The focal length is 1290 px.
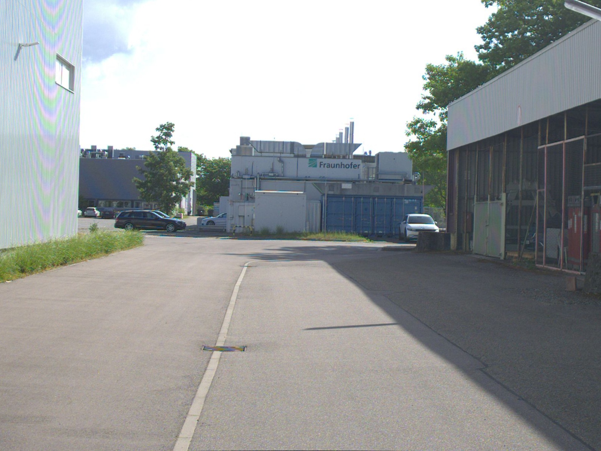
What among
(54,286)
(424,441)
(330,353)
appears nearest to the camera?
(424,441)

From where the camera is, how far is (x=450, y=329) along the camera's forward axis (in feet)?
55.0

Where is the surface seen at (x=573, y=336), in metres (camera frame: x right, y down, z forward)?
(3.36, 1.36, 15.89)

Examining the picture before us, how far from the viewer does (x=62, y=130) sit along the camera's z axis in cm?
4327

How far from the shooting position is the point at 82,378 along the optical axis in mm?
11598

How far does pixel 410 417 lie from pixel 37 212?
31081 millimetres

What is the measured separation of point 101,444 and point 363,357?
18.3ft

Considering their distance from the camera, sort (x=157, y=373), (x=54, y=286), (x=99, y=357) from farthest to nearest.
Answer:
(x=54, y=286)
(x=99, y=357)
(x=157, y=373)

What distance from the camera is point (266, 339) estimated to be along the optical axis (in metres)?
15.9

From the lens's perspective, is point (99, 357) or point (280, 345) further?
point (280, 345)

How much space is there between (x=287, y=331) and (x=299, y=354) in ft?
8.98

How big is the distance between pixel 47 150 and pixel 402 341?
27.2 meters

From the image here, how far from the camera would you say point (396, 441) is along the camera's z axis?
27.9 feet

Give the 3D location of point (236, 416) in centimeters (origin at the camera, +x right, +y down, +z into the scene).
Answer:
(-48, 144, 977)

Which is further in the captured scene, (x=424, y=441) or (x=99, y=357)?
(x=99, y=357)

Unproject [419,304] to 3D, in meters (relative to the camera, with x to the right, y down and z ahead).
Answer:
(1.95, 1.30, 21.12)

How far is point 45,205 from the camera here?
4045cm

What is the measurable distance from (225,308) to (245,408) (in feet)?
33.5

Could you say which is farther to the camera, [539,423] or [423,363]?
[423,363]

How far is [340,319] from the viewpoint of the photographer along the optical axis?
1860 cm

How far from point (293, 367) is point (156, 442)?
170 inches

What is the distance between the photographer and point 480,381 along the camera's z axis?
37.8 ft

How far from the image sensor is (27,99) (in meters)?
37.2
